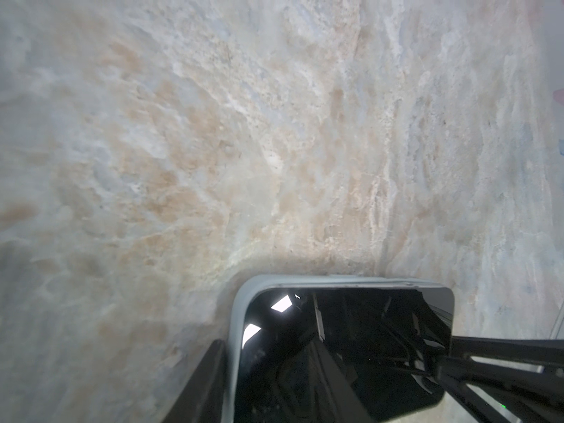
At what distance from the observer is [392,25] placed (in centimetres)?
15.7

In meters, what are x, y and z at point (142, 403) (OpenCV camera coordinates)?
(-0.050, 0.064, 0.080)

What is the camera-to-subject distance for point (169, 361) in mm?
85

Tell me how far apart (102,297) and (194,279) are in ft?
0.099

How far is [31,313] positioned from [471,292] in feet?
0.929

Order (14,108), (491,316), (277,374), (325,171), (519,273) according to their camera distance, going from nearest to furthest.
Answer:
1. (14,108)
2. (277,374)
3. (325,171)
4. (491,316)
5. (519,273)

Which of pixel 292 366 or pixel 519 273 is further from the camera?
pixel 519 273

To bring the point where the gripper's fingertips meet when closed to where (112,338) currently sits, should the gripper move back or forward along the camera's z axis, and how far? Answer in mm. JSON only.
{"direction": "back", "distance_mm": 17}

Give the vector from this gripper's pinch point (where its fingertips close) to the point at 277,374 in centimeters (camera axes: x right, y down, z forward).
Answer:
(0.5, 0.9, 0.1)

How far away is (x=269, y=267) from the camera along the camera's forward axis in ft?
0.356

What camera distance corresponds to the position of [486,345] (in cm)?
14.7

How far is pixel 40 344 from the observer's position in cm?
6.6

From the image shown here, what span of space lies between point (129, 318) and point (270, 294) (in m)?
0.051

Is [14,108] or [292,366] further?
[292,366]

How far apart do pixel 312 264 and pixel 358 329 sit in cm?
3.6

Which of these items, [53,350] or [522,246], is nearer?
[53,350]

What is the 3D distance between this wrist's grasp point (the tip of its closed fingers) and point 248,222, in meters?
0.050

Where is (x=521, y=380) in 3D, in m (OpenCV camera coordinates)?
(0.112, 0.074, 0.117)

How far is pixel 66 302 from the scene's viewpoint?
7.0 cm

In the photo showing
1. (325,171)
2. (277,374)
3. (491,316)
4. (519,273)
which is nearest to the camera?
(277,374)

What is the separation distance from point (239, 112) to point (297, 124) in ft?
0.099

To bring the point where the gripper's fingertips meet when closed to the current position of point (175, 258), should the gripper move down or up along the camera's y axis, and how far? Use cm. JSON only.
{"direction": "up", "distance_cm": 3.6}

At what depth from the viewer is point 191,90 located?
9.1 cm

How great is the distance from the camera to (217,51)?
9.7 centimetres

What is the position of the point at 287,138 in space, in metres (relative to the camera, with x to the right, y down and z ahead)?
(0.002, -0.032, 0.115)

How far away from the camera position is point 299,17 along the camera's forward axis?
11.9cm

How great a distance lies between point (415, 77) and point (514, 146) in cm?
17.9
